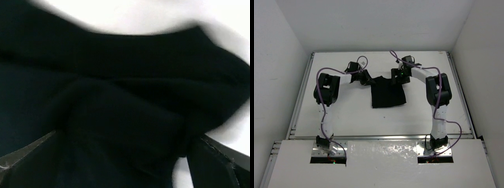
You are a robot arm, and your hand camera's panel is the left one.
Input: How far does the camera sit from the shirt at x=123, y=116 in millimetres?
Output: 156 mm, roughly.
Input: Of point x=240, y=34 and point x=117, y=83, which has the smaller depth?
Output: That would be point x=240, y=34.
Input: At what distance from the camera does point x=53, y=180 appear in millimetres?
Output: Roughly 126 mm from the viewpoint.
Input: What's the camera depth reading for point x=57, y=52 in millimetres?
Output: Close to 170 mm.
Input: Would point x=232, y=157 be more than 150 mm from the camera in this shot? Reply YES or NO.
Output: NO.
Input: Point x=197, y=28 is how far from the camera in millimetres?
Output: Point x=197, y=28 sits about 139 mm away.
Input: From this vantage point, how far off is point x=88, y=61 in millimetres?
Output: I'd say 164 mm.
